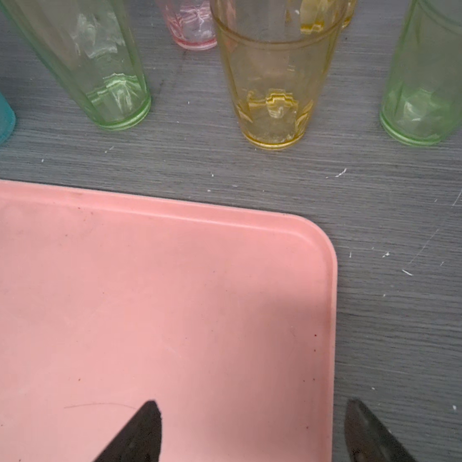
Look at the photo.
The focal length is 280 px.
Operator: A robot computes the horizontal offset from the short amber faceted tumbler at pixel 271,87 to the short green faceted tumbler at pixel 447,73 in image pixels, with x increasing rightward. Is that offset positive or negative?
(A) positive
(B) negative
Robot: (A)
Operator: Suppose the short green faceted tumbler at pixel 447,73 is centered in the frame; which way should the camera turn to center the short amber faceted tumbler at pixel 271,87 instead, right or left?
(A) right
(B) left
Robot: (B)
